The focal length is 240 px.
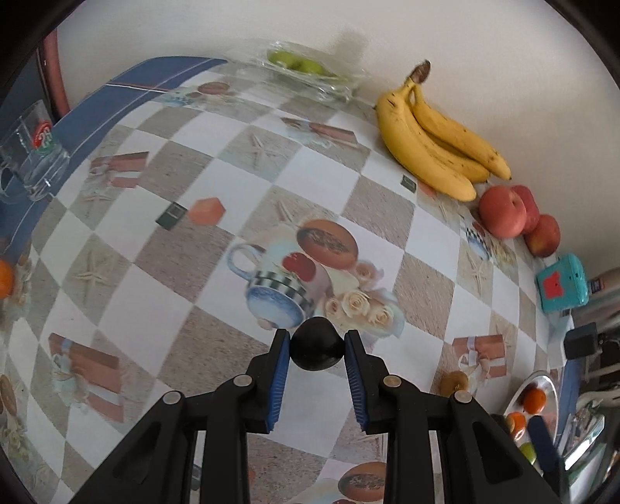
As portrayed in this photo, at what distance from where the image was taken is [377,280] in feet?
0.622

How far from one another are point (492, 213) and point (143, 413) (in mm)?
407

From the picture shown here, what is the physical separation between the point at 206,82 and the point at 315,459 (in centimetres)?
46.8

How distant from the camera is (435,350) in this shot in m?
0.180

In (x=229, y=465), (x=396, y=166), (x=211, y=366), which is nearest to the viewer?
(x=229, y=465)

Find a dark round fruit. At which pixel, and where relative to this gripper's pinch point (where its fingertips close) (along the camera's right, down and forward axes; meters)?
[317, 344], offset (0.002, -0.001, -0.020)

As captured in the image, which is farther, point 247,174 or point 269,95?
point 269,95

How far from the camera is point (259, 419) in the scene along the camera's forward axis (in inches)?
2.40

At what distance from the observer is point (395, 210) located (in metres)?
0.219

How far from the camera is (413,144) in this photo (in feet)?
0.741

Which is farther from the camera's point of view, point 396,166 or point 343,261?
point 396,166

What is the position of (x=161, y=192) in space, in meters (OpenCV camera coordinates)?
(-0.137, -0.072, 0.173)

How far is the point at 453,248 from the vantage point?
0.223 meters

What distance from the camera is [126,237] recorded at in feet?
0.499

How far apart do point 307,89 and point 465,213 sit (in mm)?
291

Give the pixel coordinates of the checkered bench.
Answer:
[310, 182]

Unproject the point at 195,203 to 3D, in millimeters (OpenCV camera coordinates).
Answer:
(-100, -59, 177)

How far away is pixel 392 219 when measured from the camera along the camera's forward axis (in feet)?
0.703

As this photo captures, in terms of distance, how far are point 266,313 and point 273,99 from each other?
278 mm
